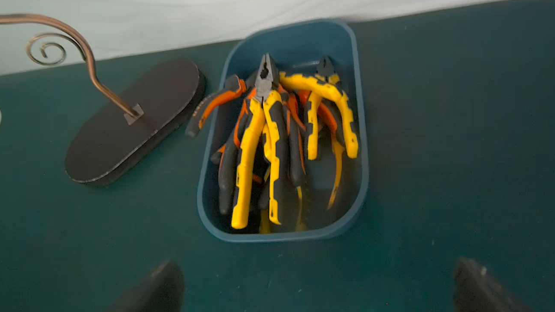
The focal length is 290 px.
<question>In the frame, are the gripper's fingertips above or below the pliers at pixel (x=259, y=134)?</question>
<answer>below</answer>
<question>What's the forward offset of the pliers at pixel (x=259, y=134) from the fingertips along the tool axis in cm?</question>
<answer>approximately 19.4 centimetres</answer>
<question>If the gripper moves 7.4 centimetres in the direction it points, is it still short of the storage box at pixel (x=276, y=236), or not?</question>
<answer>yes</answer>
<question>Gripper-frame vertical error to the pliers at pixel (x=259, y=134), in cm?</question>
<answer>5.8 centimetres down</answer>
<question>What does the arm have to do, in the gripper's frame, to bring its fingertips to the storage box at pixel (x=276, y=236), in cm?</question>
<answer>2.9 centimetres to the left, then 10.6 centimetres down, then 11.6 centimetres forward</answer>
